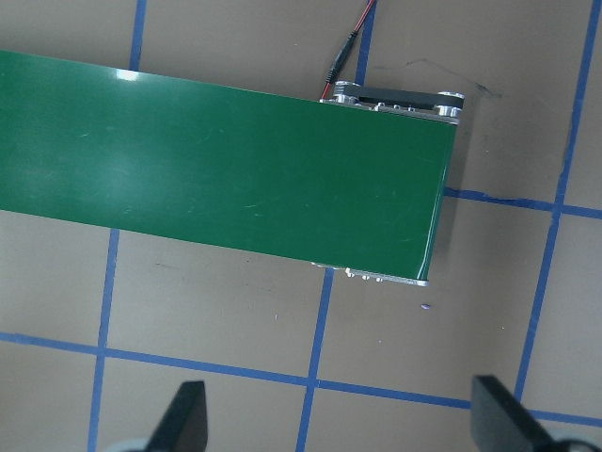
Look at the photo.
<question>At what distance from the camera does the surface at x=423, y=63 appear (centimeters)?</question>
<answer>46.5 cm</answer>
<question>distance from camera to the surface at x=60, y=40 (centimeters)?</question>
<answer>46.5 cm</answer>
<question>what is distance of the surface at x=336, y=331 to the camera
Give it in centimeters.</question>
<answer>49.5 cm</answer>
